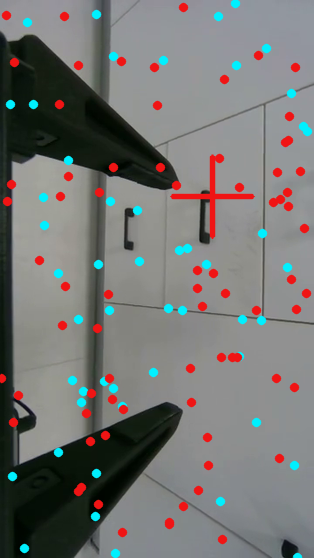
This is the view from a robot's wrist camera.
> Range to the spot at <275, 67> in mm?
Approx. 490 mm
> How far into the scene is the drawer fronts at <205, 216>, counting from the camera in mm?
Approx. 567 mm
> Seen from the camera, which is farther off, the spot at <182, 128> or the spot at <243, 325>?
The spot at <182, 128>
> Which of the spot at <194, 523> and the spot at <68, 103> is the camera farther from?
The spot at <194, 523>
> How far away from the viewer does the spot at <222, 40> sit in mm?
Approx. 560 mm
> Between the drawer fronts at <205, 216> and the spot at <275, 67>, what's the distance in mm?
Approx. 275 mm
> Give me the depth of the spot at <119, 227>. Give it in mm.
Approx. 730 mm
